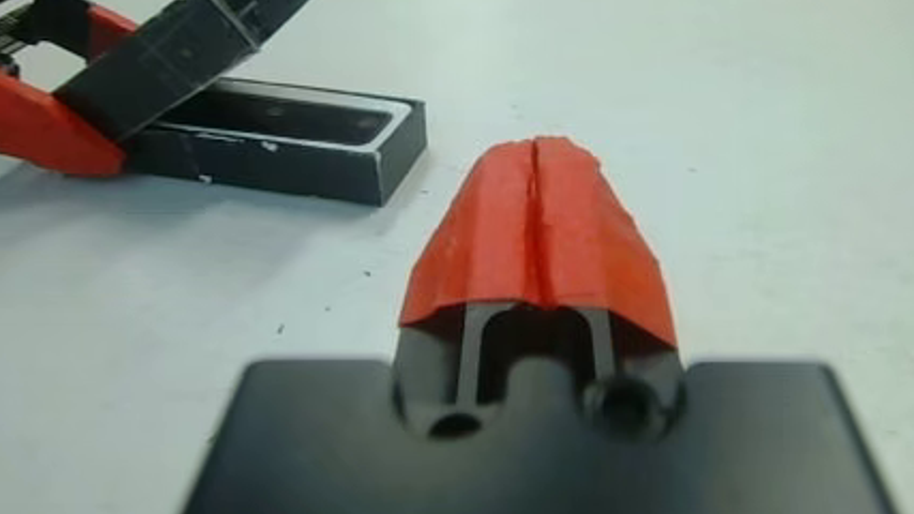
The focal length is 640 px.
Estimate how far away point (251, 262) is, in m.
0.21
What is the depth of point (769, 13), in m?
0.39
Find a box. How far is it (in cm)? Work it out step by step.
Pixel: (283, 170)
Opposite edges: (158, 123), (419, 156)
Size in pixels = sqrt((419 - 158)**2 + (156 - 123)**2) = 263 px
Real size ~ 9.5 cm
Distance = focal length * real size / size in pixels = 640 * 9.5 / 263 = 23.1 cm
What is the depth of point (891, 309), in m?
0.20
